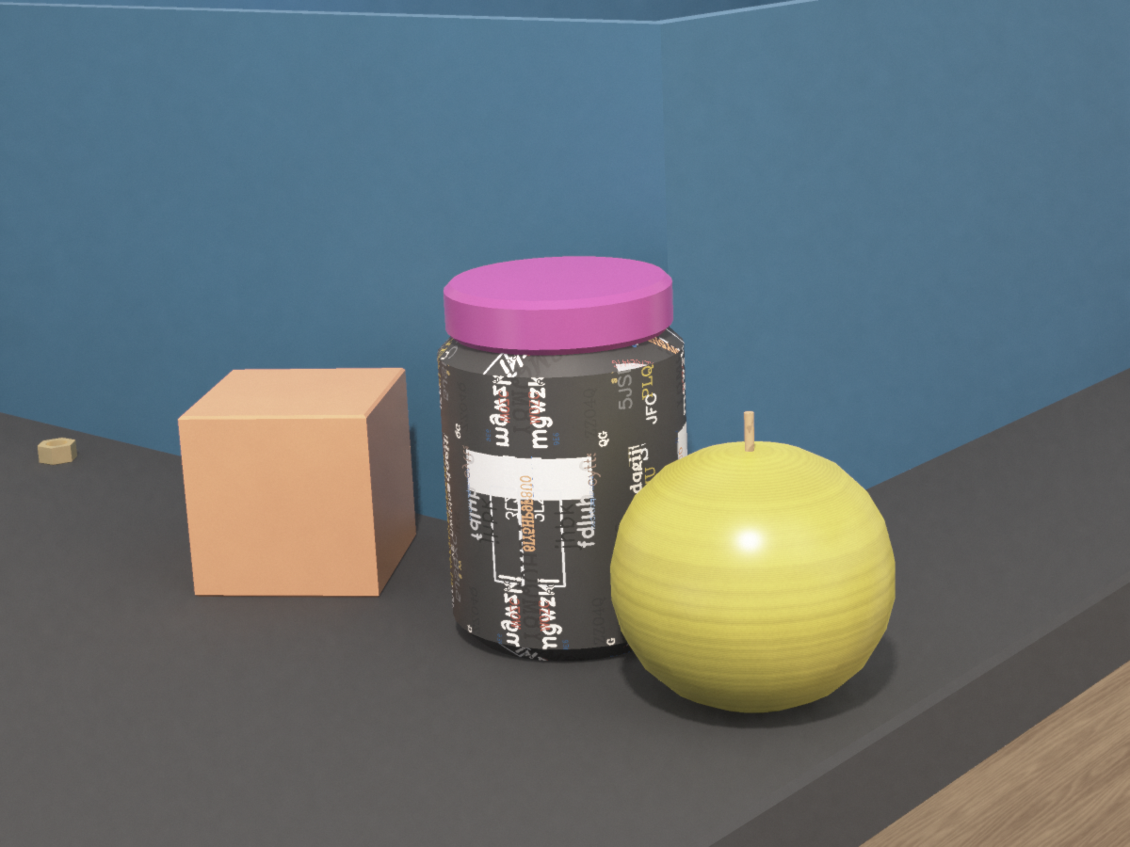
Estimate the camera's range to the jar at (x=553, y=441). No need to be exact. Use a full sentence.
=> Measured from the camera, the jar at (x=553, y=441) is 57cm away.
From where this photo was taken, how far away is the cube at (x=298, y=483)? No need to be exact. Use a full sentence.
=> The cube at (x=298, y=483) has a depth from the camera of 64cm.
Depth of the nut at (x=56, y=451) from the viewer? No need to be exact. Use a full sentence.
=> By my estimate, the nut at (x=56, y=451) is 80cm from the camera.
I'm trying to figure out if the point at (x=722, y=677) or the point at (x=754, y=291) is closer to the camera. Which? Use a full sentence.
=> Comparing how far the point at (x=722, y=677) and the point at (x=754, y=291) are from the camera, the nearer is the point at (x=722, y=677).
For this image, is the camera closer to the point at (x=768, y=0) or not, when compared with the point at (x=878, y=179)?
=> Nope.
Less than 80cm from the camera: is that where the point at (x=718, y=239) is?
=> Yep.
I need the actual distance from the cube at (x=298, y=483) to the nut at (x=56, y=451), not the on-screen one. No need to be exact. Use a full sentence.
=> The cube at (x=298, y=483) and the nut at (x=56, y=451) sit about 20cm from each other.
